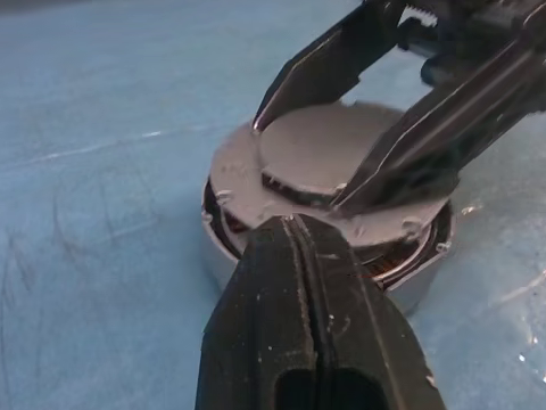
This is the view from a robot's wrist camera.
(1) Work out how far the motor housing near <421, 260> is from the camera's viewpoint.
Solution: 145 millimeters.
(2) i need the depth for pixel <82, 286>
Solution: 170 millimeters.
(3) Depth check: which is nearer the camera, pixel <288, 157> or pixel <170, 25>?
Solution: Pixel <288, 157>.
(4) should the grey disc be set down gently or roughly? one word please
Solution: gently
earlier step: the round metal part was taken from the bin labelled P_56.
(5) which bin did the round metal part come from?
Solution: bin P_56
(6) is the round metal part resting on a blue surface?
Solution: yes, the round part is sitting on a blue surface.
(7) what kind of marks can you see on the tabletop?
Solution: it has scratches and scuff marks on it.
(8) what is distance between pixel <82, 286> and pixel <11, 295>
Solution: 27 millimeters.
